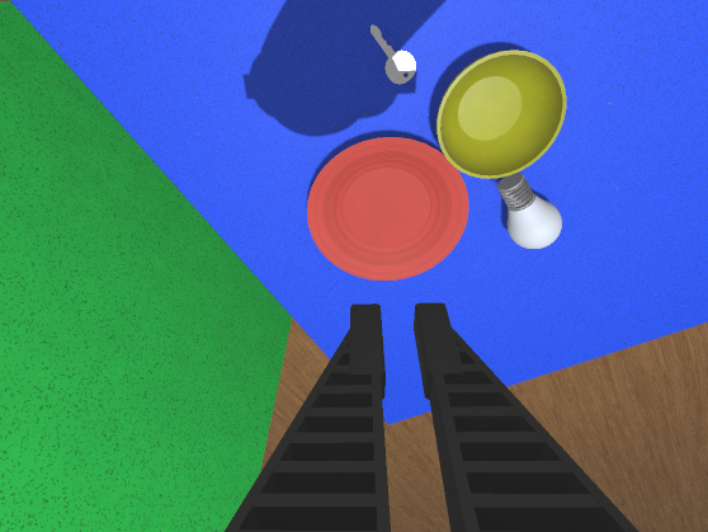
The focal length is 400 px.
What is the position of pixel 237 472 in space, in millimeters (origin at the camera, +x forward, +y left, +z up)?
(676, 194, -343)

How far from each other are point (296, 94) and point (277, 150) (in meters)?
0.06

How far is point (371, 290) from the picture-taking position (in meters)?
0.48

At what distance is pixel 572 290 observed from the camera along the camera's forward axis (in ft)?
1.57

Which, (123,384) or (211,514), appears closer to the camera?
(123,384)

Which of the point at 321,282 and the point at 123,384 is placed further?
the point at 123,384

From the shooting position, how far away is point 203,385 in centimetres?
68.7

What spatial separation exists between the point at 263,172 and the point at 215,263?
0.51 metres

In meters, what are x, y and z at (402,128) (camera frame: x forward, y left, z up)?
(0.373, -0.045, 0.128)

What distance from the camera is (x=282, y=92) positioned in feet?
1.17

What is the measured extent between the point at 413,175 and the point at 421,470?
1897 millimetres

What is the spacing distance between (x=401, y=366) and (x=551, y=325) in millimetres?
199

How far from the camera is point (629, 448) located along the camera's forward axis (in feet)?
5.95

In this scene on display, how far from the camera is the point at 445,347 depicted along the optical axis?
0.331 ft

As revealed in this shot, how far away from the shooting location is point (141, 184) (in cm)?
75.0

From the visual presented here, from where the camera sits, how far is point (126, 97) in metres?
0.36
